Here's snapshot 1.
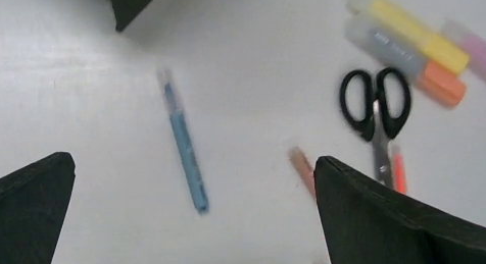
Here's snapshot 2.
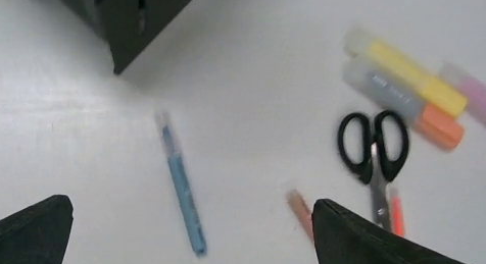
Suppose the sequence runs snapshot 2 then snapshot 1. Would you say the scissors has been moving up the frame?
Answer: yes
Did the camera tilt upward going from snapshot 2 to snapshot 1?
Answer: no
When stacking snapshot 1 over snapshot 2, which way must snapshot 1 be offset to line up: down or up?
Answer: down
